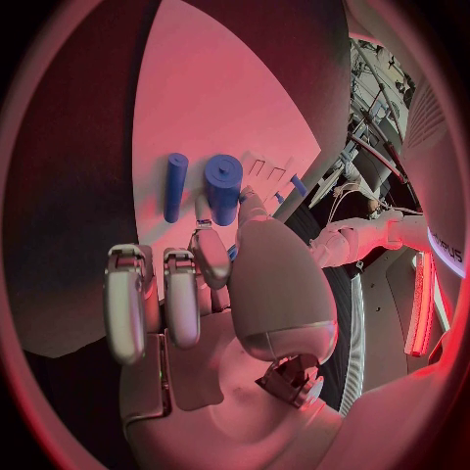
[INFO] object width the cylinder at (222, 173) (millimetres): 28
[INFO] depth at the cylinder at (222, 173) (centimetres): 10.4
